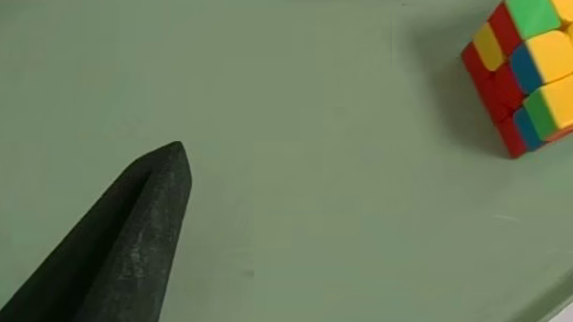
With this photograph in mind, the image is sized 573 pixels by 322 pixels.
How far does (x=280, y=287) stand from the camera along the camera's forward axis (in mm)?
287

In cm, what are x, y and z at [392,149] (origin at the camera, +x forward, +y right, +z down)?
(30.1, 4.7, -0.5)

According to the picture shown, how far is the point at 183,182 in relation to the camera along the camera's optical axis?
12.2 cm

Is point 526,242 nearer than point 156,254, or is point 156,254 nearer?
point 156,254

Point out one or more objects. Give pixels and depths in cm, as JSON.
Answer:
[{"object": "cube", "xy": [569, 56], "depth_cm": 25.4}]

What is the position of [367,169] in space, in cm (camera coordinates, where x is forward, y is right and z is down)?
(29.8, 3.6, 0.4)

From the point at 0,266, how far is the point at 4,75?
0.250 feet

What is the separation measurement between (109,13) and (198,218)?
94mm

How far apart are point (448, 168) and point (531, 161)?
0.040 meters

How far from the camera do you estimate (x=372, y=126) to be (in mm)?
302

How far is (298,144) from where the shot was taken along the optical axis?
0.981 ft

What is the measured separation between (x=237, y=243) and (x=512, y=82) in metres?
0.130

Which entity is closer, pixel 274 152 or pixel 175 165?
pixel 175 165

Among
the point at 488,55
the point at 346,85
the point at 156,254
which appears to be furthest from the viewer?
the point at 346,85

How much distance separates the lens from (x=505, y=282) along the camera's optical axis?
0.959ft

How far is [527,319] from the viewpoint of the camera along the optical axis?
28.9 centimetres

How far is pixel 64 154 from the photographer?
11.55 inches

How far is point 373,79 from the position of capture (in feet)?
1.006
